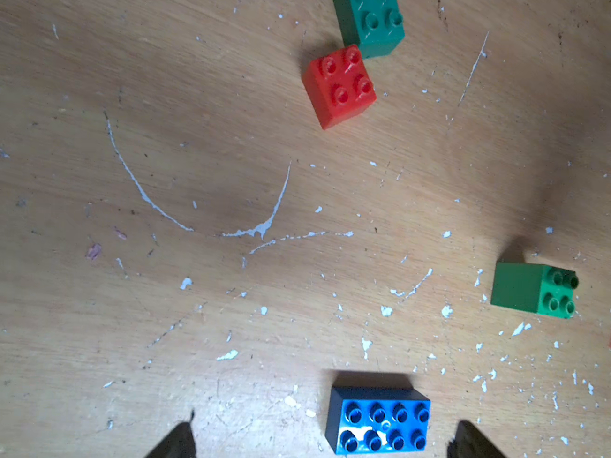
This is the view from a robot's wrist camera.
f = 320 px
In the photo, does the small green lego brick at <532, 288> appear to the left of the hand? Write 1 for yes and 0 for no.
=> 0
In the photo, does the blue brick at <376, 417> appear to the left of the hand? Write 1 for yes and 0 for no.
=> 0
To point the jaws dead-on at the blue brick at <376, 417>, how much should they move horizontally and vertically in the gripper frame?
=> It's 39 millimeters to the right and 86 millimeters down in the gripper's frame.
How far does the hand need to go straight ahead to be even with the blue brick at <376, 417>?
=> Around 72 millimeters to go.
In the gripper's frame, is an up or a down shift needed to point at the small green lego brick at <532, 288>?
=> Move down.
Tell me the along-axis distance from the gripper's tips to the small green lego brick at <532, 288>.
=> Something like 122 millimeters.
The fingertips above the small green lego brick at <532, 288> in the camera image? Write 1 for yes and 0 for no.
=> 0.
